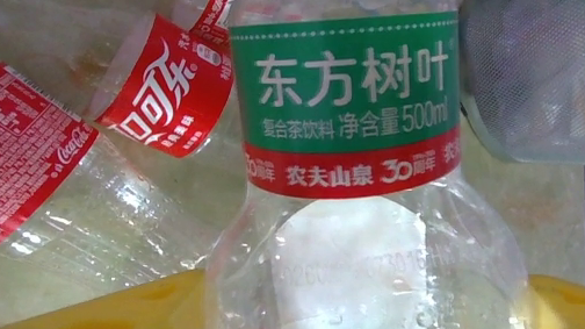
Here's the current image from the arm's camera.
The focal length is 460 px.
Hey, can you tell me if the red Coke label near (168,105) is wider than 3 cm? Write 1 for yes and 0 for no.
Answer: 1
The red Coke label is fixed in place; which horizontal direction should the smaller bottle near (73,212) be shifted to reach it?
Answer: right
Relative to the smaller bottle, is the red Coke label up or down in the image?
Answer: up
